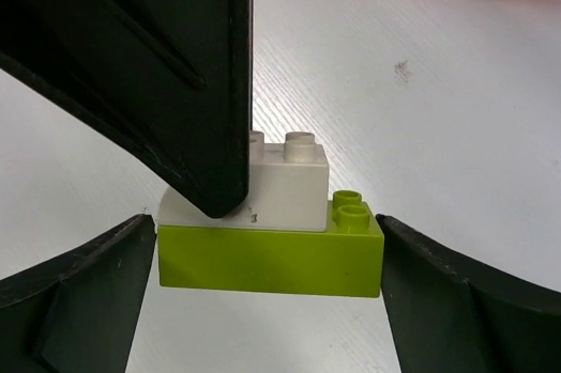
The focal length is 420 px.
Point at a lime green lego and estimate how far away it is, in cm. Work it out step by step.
Location: (336, 262)
Edge pixels: (159, 234), (382, 245)
Apparent span = √((382 − 159)² + (245 − 234)²) = 223 px
Physical span ≈ 6.2 cm
Depth = focal length × physical span / apparent span = 420 × 6.2 / 223 = 11.7 cm
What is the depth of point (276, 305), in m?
0.30
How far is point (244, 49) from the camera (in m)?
0.09
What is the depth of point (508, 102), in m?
0.34
